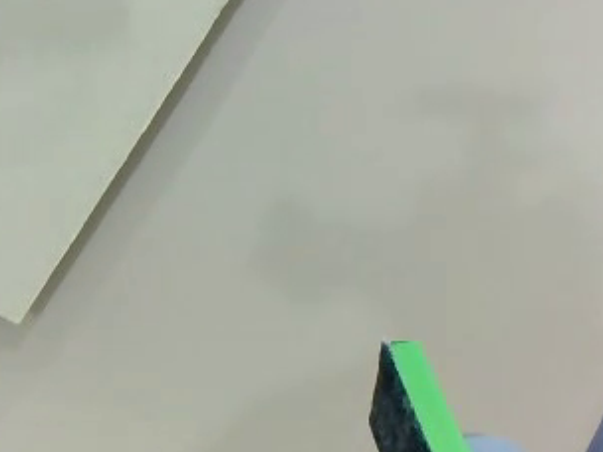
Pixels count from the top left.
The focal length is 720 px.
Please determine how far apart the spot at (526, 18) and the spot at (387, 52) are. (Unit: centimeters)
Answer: 11.1
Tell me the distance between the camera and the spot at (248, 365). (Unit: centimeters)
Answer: 39.8
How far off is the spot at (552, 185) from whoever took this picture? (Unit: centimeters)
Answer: 45.5
